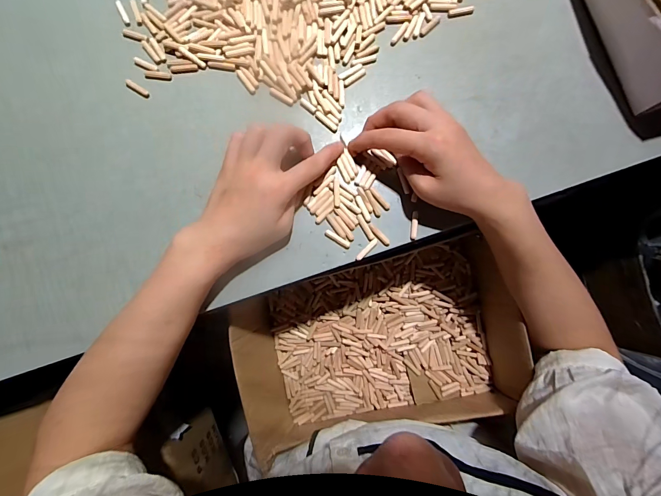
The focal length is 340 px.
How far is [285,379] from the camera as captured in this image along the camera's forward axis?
1.699ft

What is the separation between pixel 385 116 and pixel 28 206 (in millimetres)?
385

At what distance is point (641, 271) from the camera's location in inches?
29.87

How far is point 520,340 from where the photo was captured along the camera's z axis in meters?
0.39

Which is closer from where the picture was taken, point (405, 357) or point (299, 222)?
point (299, 222)

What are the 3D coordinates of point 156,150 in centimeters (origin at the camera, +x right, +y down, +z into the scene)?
(-18.7, -10.5, 35.9)

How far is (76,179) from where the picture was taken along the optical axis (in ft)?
1.18

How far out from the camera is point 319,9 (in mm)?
370

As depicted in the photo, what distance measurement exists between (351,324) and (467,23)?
40.3 centimetres

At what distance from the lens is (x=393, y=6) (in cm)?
37.4

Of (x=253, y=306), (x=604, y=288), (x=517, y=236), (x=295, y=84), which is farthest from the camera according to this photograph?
(x=604, y=288)

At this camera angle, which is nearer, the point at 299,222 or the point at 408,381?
the point at 299,222

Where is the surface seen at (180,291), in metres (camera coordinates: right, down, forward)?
(-0.137, 0.040, 0.305)

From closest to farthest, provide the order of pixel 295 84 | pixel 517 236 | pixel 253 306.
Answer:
pixel 517 236, pixel 295 84, pixel 253 306

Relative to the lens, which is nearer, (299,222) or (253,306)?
(299,222)

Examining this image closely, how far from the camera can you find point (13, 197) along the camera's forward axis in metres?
0.36

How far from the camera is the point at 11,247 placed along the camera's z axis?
35.4 centimetres

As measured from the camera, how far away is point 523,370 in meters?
0.39

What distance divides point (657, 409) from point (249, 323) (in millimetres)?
433

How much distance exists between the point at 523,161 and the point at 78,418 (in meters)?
0.50

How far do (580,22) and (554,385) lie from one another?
0.39m

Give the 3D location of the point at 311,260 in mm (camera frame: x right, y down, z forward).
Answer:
(-20, 13, 354)

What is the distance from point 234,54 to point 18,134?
0.25 meters
